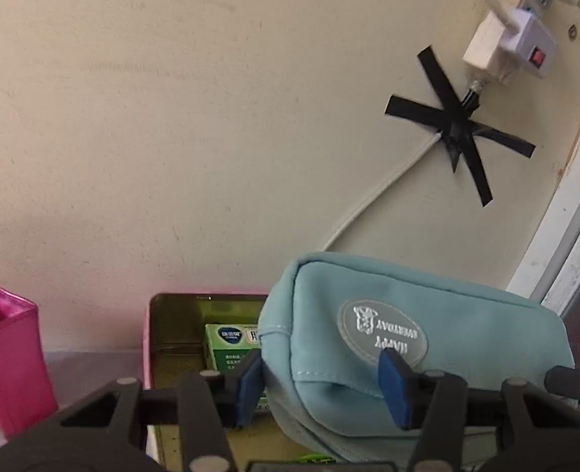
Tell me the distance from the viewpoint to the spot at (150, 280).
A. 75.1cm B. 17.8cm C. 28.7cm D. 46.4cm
C. 28.7cm

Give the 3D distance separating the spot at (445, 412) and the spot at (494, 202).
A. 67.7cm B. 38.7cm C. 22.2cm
B. 38.7cm

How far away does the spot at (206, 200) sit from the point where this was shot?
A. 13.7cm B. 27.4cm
B. 27.4cm

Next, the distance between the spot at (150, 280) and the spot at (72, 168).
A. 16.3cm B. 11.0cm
B. 11.0cm

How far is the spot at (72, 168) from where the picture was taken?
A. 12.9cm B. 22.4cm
B. 22.4cm

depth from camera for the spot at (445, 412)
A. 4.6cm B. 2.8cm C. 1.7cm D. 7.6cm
D. 7.6cm

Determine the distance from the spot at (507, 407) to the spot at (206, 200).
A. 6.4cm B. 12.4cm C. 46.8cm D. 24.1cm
D. 24.1cm

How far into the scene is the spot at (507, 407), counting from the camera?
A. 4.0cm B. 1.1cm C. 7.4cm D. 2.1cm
C. 7.4cm

